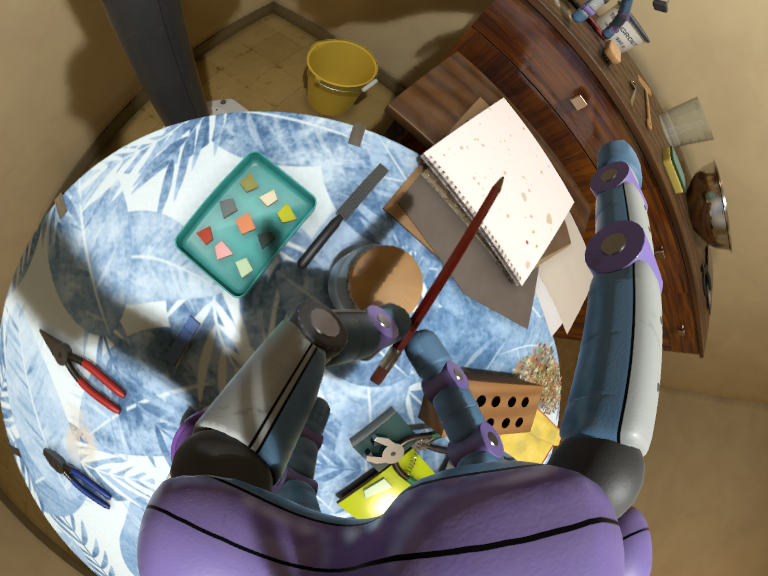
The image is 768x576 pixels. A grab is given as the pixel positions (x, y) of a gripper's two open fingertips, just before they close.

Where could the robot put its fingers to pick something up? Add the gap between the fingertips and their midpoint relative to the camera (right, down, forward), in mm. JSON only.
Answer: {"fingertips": [[79, 390], [85, 346]], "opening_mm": 70, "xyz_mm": [-405, 109, 229]}

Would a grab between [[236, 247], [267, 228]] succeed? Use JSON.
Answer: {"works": false, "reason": "slips"}

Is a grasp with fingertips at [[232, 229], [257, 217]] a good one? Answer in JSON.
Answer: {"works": true}

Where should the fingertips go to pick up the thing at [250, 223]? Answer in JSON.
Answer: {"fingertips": [[229, 232], [261, 216]]}

